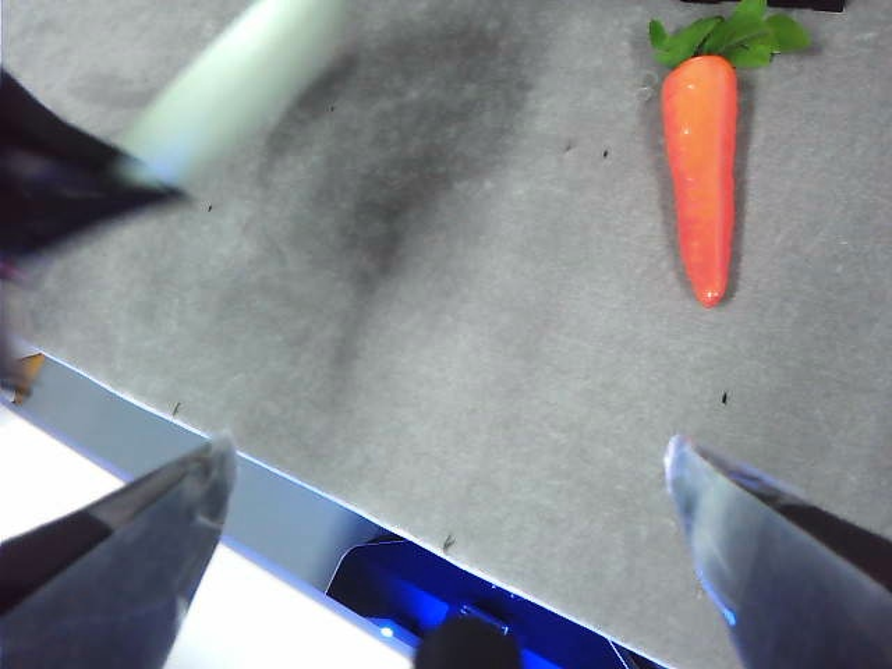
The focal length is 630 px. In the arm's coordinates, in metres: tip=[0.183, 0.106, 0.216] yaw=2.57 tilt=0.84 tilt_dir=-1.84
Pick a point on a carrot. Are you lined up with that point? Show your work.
Carrot: at (704, 52)
Spot straight below the gripper: (581, 546)
Gap right in the picture ≈ 0.092 m
Gap up in the picture ≈ 0.259 m
Picture right, in the arm's axes = (cos(yaw), sin(yaw)) = (cos(2.57), sin(2.57)) = (-0.841, 0.541)
Picture up, in the arm's axes = (-sin(yaw), cos(yaw)) = (-0.541, -0.841)
Move = gap right × picture right + gap up × picture up = 0.092 × (-0.841, 0.541) + 0.259 × (-0.541, -0.841) = (-0.217, -0.168) m
Goal = tip + move = (0.183, 0.106) + (-0.217, -0.168) = (-0.034, -0.062) m
Length of the move = √((-0.217)² + (-0.168)²) = 0.274 m
Lined up (within 0.02 m)? 0.274 ≥ 0.02, so no
